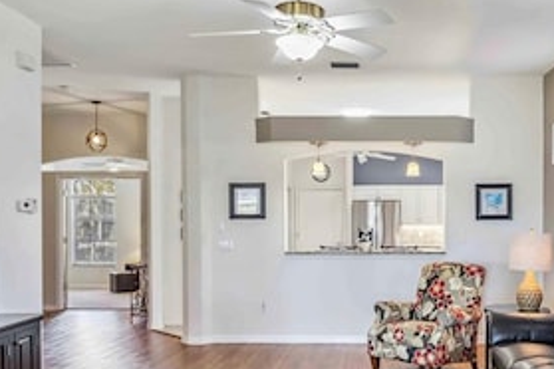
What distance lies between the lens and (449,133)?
6.69 m

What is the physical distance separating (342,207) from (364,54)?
23.6ft

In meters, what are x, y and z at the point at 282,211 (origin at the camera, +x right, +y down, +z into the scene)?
(0.10, 0.31, 7.01)

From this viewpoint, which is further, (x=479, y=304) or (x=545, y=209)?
(x=545, y=209)

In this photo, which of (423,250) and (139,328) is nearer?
(423,250)

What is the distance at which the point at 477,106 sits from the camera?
6.68 metres

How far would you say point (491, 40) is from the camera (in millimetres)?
5259

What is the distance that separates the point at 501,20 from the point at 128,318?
6.60 meters

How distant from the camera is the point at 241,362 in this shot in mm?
6053

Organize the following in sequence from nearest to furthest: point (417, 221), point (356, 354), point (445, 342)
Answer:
point (445, 342)
point (356, 354)
point (417, 221)

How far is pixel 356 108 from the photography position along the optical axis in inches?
347

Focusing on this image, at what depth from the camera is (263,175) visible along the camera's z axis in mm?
7035

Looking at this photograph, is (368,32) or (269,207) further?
(269,207)

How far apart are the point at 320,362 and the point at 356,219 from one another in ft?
17.2

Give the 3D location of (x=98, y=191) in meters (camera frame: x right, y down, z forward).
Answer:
(-3.40, 0.19, 12.92)

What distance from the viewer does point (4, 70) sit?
491 centimetres

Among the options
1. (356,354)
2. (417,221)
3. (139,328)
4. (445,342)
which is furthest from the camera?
(417,221)

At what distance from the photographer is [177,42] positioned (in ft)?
19.0

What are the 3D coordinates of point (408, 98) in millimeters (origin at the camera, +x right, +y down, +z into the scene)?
(1764, -1132, 8190)

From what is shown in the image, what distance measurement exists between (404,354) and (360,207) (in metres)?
6.04

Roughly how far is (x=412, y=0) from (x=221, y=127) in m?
3.19

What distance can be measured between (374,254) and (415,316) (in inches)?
57.0

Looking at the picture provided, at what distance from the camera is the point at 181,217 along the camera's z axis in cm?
755
